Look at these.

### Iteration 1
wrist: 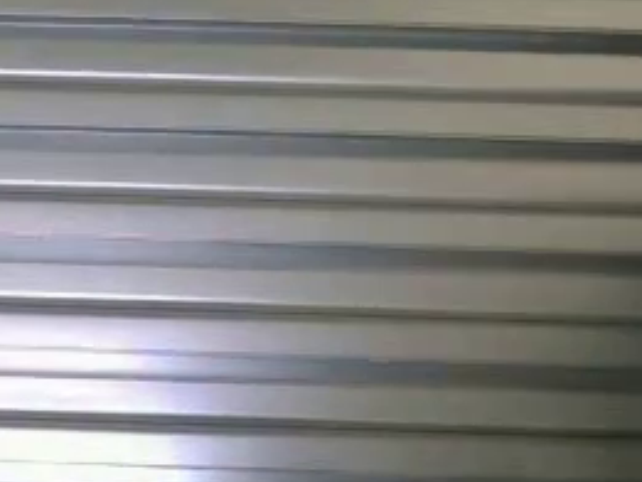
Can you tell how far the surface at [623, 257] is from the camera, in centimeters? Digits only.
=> 35.8
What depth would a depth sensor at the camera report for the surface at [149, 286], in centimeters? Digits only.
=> 33.5

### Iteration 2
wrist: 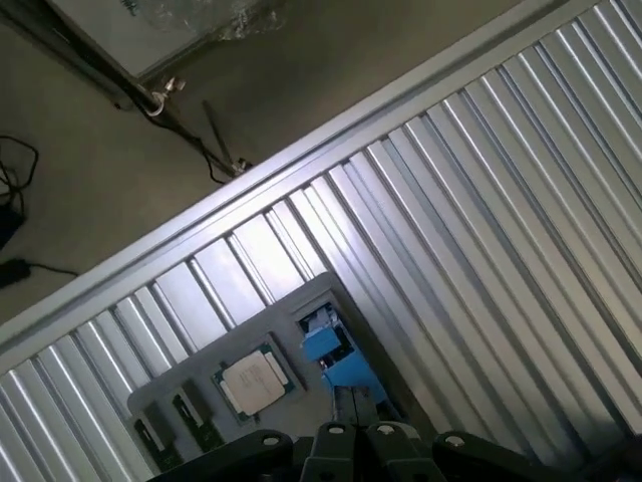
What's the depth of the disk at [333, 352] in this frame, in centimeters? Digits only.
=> 18.2
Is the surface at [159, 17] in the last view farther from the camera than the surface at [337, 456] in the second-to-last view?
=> Yes

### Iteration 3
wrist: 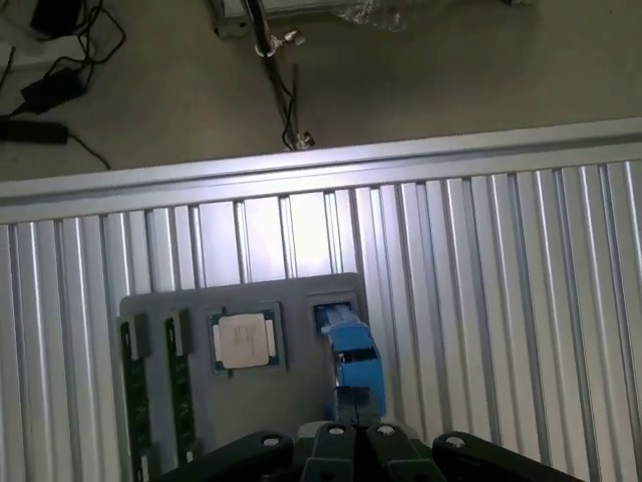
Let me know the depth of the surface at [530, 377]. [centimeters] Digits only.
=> 33.1
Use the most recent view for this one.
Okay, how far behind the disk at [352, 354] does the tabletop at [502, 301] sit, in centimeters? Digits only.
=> 15.6
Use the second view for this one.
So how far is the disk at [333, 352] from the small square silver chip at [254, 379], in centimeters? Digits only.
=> 15.3

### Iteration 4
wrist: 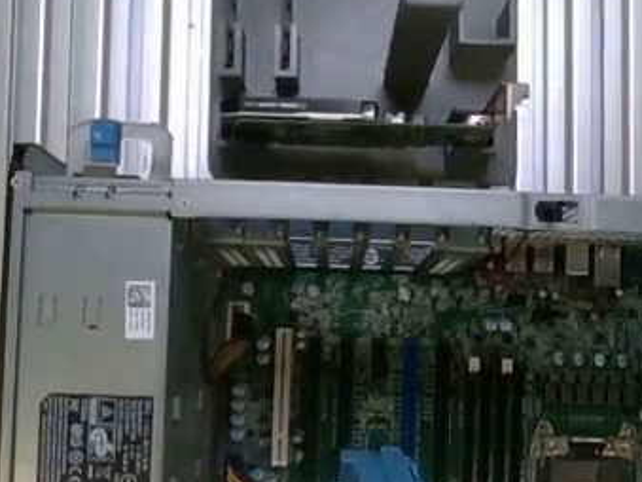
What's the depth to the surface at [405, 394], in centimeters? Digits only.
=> 46.6
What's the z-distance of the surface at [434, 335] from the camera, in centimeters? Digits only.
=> 47.4
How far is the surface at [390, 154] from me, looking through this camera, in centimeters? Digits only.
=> 50.5
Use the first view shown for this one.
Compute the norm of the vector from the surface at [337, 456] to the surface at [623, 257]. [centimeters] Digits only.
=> 12.1
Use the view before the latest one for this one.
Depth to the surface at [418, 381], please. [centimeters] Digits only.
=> 33.3
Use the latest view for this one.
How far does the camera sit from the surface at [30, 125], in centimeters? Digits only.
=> 51.5
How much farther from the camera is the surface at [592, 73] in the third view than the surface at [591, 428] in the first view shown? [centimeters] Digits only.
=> 84.9
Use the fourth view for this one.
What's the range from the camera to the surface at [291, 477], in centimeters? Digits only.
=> 45.9
